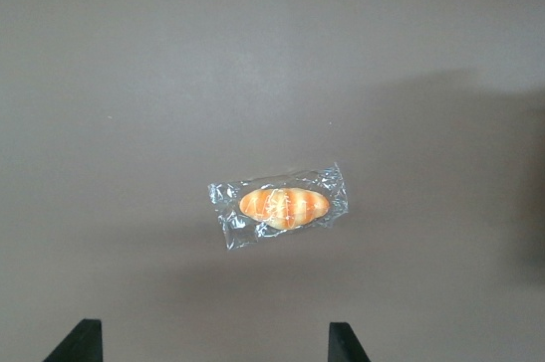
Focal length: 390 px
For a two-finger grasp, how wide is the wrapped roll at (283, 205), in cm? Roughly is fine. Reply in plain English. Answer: Around 6 centimetres across.
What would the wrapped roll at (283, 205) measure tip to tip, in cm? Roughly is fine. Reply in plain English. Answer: Approximately 13 centimetres.
